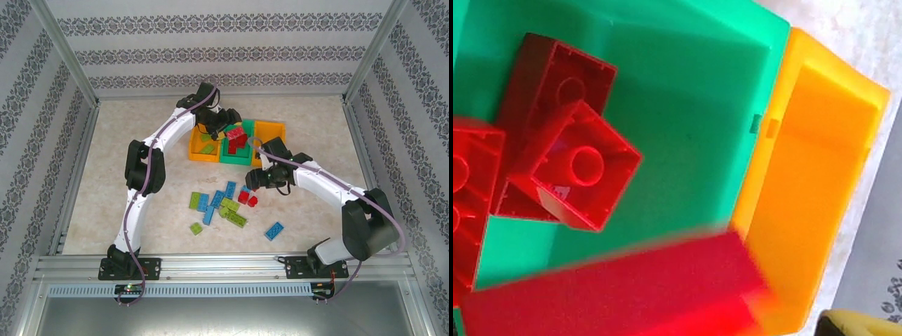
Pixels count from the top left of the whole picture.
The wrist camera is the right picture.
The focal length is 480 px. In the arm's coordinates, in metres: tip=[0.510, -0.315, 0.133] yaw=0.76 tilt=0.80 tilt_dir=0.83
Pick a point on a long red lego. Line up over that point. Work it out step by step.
Long red lego: at (613, 329)
Going straight down, the gripper lands at: (611, 315)
Offset right in the picture ≈ -0.001 m
Offset up in the picture ≈ -0.002 m
Picture right, in the arm's axes = (cos(yaw), sin(yaw)) = (cos(0.76), sin(0.76)) = (0.725, 0.689)
Picture up, in the arm's axes = (-sin(yaw), cos(yaw)) = (-0.689, 0.725)
Move = offset right × picture right + offset up × picture up = -0.001 × (0.725, 0.689) + (-0.002) × (-0.689, 0.725) = (0.001, -0.002) m
Goal = tip + move = (0.510, -0.315) + (0.001, -0.002) = (0.511, -0.317) m
Length of the move = √(0.001² + (-0.002)²) = 0.002 m
Lined up before moving (within 0.02 m)? 0.002 < 0.02, so yes
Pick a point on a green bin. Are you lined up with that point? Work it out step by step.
Green bin: at (686, 129)
Going straight down, the gripper lands at: (611, 315)
Offset right in the picture ≈ 0.076 m
Offset up in the picture ≈ 0.010 m
Picture right, in the arm's axes = (cos(yaw), sin(yaw)) = (cos(0.76), sin(0.76)) = (0.725, 0.689)
Picture up, in the arm's axes = (-sin(yaw), cos(yaw)) = (-0.689, 0.725)
Move = offset right × picture right + offset up × picture up = 0.076 × (0.725, 0.689) + 0.010 × (-0.689, 0.725) = (0.048, 0.060) m
Goal = tip + move = (0.510, -0.315) + (0.048, 0.060) = (0.558, -0.255) m
Length of the move = √(0.048² + 0.060²) = 0.077 m
Lined up (within 0.02 m)? 0.077 ≥ 0.02, so no
